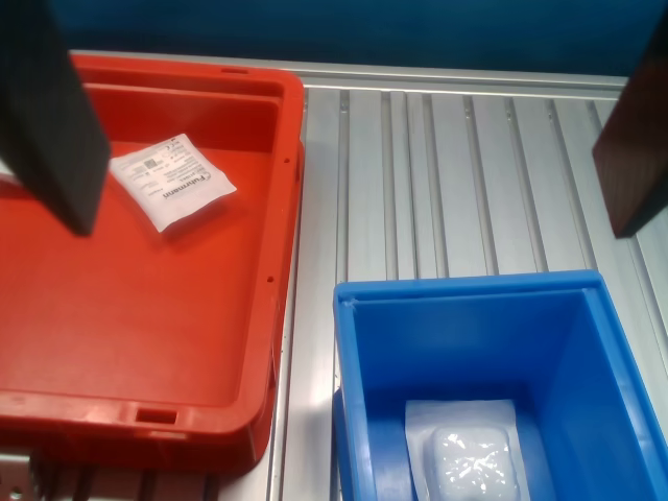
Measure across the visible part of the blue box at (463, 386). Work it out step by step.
True size ≈ 15.1 cm
Edge pixels: (341, 386), (643, 386)
Apparent size = 643 − 341 = 302 px
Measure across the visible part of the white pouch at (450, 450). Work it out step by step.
True size ≈ 7.0 cm
Edge pixels: (409, 451), (520, 450)
Apparent size = √((520 − 409)² + (451 − 450)²) = 111 px
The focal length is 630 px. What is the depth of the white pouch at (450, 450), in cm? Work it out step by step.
Depth = focal length × true size / apparent size = 630 × 7.0 / 111 = 39.7 cm
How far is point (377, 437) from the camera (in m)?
0.422
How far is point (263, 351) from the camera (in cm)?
37.1
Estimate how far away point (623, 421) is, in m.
0.321
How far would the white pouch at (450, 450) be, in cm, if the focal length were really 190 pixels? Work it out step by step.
Depth = focal length × true size / apparent size = 190 × 7.0 / 111 = 12.0 cm
